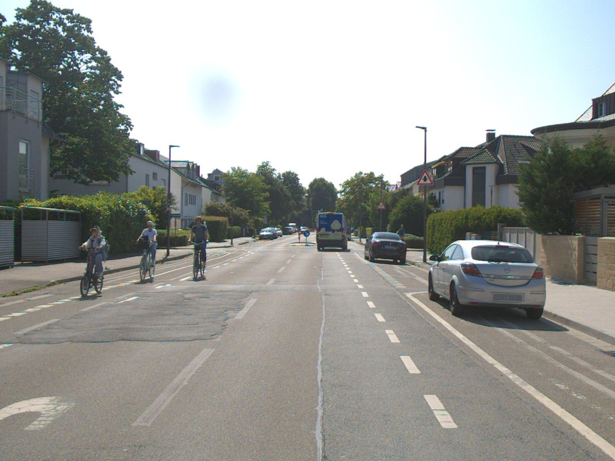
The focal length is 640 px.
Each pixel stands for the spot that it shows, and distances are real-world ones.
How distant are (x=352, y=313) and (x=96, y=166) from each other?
34.3 m

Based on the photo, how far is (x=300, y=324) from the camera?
1025 centimetres

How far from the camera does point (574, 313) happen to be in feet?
38.2

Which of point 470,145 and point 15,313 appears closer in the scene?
point 15,313

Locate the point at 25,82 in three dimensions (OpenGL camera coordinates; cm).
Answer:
(-1474, 741, -3446)

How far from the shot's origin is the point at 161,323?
34.1 feet

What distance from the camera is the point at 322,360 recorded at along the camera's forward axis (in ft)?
24.6

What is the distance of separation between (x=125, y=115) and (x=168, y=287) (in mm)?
30200

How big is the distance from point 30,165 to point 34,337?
24756 mm

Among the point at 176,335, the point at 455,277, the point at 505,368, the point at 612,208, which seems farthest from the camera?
the point at 612,208

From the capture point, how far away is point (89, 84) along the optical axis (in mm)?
43749

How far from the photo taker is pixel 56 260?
87.7 feet

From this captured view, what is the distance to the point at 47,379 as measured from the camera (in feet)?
21.7

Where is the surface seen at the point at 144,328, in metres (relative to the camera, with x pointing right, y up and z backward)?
(-2.42, -1.39, -9.71)

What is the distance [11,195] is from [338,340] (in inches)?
984

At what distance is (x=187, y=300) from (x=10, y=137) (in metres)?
19.8

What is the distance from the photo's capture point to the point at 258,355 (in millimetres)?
7755

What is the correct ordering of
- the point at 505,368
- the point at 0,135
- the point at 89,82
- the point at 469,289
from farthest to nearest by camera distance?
the point at 89,82, the point at 0,135, the point at 469,289, the point at 505,368

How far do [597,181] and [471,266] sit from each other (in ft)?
40.2

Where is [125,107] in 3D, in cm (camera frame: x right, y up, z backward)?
(-1285, 831, -4630)

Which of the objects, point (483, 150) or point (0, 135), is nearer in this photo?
point (0, 135)

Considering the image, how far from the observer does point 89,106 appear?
143 feet

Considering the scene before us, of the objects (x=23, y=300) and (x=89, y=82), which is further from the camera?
(x=89, y=82)
